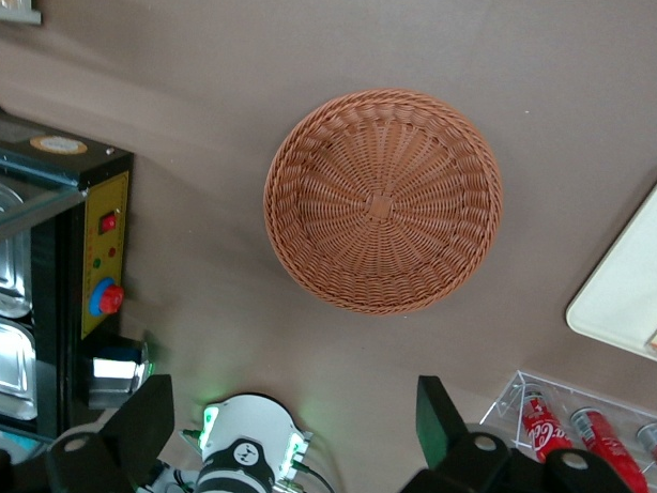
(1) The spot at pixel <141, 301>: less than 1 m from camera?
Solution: yep
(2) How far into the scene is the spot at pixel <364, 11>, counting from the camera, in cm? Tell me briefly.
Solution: Looking through the camera, the spot at pixel <364, 11> is about 47.5 cm away.
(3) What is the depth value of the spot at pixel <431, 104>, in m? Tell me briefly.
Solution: In camera coordinates, the spot at pixel <431, 104> has a depth of 0.460 m.
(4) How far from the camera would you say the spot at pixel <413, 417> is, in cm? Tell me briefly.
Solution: The spot at pixel <413, 417> appears at a camera distance of 71.9 cm.
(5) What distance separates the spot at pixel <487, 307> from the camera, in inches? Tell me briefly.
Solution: The z-distance from the camera to the spot at pixel <487, 307> is 24.2 in.
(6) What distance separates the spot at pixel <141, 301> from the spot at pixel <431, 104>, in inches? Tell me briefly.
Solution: Between the spot at pixel <141, 301> and the spot at pixel <431, 104>, the distance is 21.0 in.
